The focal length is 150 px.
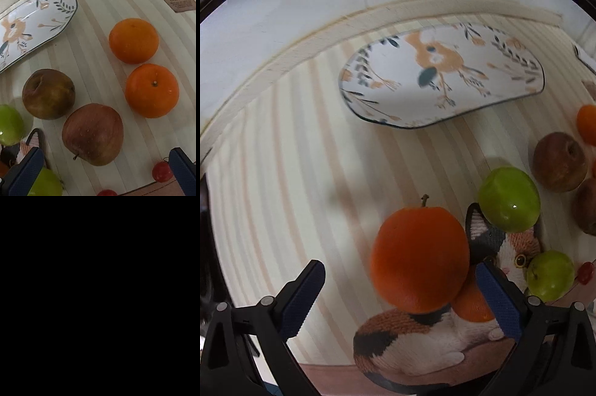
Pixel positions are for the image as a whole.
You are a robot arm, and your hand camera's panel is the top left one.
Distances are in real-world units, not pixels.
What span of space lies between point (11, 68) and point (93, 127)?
20.8 cm

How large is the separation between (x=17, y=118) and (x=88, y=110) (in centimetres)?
10.9

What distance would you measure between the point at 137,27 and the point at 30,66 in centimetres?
18.2

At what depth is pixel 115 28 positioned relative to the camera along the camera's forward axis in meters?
0.182

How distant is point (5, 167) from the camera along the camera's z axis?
0.182 m

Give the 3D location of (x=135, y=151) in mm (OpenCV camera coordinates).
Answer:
(46, 66, 179)

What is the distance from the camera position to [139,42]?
6.58 inches

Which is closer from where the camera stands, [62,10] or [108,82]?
[108,82]

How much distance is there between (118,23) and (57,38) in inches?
4.56

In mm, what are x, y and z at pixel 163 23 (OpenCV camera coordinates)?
(108, -127, 218)

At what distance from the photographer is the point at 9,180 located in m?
0.068

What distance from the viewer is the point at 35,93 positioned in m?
0.161

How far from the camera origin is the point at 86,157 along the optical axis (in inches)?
5.43

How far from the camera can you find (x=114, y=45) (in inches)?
7.13

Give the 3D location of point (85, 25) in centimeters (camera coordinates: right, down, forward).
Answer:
(-2.2, -12.6, 24.1)

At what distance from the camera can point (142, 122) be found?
7.31 inches

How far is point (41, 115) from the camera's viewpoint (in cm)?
16.8

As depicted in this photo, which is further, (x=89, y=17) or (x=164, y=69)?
(x=89, y=17)

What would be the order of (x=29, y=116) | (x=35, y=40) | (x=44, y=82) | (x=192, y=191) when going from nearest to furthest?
(x=192, y=191), (x=44, y=82), (x=29, y=116), (x=35, y=40)

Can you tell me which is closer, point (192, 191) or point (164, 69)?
point (192, 191)

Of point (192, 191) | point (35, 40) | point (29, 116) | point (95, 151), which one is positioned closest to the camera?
point (192, 191)

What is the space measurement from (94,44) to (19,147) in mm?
199

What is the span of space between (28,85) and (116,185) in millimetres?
167
